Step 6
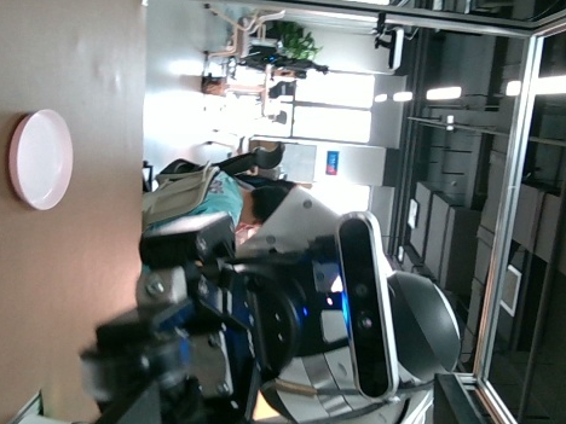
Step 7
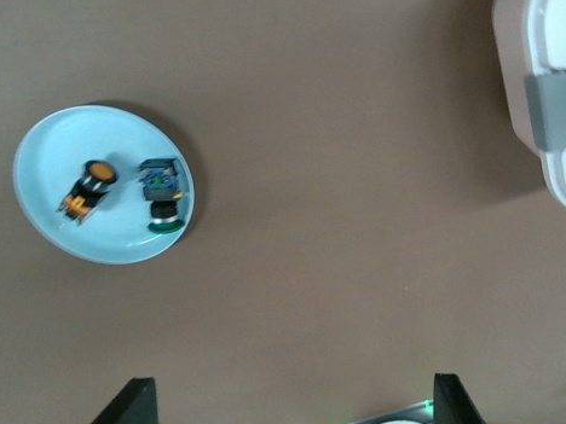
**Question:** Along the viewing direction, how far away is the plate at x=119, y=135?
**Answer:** Roughly 51.5 centimetres from the viewpoint.

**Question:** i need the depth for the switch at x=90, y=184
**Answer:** I'd estimate 50.1 centimetres.

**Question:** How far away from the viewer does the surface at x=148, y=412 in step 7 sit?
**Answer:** That's 14.9 centimetres.

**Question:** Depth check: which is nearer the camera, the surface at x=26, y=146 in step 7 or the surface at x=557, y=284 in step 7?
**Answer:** I'd say the surface at x=26, y=146 in step 7.

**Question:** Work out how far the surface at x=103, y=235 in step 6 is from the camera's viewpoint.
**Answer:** 123.2 centimetres or so.

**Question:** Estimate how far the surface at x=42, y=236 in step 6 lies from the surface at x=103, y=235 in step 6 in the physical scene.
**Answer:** The distance is about 28.9 centimetres.

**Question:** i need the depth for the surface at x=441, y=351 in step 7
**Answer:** About 64.0 centimetres from the camera.

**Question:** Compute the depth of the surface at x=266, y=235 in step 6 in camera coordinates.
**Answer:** The surface at x=266, y=235 in step 6 sits about 29.7 centimetres away.

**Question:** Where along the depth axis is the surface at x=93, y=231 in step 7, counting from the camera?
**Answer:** The camera is 56.6 centimetres from the surface at x=93, y=231 in step 7.

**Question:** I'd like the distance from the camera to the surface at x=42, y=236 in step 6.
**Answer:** It's 94.3 centimetres away.

